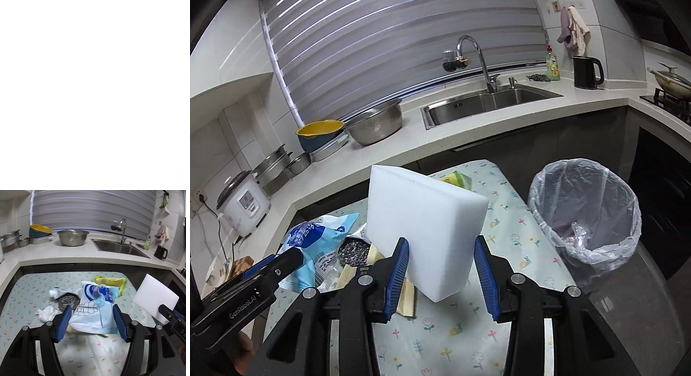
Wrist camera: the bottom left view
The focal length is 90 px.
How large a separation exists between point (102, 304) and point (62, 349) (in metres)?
0.210

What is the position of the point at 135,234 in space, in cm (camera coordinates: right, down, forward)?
(63.2, -72.0, 104.8)

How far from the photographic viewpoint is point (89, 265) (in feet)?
1.846

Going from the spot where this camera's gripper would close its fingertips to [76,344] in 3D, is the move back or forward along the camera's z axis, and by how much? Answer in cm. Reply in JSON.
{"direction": "forward", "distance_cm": 8.3}

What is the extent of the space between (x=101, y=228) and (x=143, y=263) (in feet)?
2.239

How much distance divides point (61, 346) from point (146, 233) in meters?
1.599

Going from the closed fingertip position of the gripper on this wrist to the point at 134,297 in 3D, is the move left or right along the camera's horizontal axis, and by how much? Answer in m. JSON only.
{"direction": "right", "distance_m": 0.089}

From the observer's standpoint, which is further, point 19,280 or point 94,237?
point 94,237

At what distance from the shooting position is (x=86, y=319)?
4.09 inches

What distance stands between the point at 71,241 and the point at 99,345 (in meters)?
0.660

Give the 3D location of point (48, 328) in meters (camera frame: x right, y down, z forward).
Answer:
(-0.039, 0.040, 0.062)

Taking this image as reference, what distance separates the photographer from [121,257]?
1.957 feet

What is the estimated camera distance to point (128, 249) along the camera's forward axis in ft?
3.276

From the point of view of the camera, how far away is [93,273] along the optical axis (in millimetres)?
502

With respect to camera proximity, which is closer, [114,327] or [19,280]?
[114,327]

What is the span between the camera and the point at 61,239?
0.605 meters

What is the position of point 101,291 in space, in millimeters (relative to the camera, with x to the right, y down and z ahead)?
(13, 13, 137)

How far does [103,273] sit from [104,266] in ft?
0.283

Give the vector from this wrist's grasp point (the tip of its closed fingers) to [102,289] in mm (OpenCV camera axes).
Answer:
(18, -25, 10)

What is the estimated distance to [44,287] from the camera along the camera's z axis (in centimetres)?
37.7

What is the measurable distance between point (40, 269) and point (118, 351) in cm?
58.2

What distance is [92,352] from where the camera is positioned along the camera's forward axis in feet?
0.657

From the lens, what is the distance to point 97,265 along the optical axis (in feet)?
1.878

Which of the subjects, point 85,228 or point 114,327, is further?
point 85,228

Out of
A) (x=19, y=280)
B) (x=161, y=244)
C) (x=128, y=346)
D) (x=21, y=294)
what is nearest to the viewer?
(x=128, y=346)

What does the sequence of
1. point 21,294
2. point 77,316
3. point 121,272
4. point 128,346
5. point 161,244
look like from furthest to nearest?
1. point 161,244
2. point 121,272
3. point 21,294
4. point 128,346
5. point 77,316

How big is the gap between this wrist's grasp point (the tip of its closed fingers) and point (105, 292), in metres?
0.030
